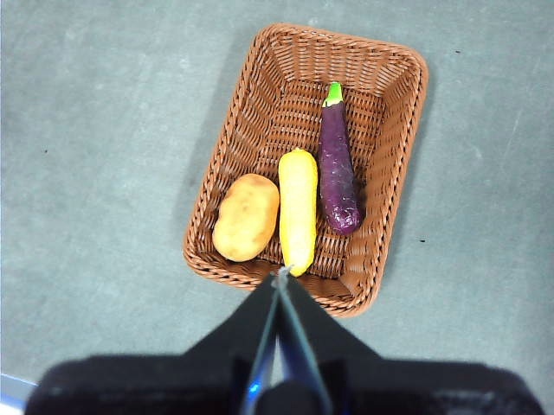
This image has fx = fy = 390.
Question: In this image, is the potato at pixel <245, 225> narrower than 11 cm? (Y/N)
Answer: Y

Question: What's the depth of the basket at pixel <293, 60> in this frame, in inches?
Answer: 18.2

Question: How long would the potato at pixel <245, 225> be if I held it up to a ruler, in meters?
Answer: 0.091

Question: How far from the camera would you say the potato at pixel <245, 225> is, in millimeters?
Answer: 381

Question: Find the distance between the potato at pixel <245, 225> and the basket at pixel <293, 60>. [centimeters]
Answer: 21.2

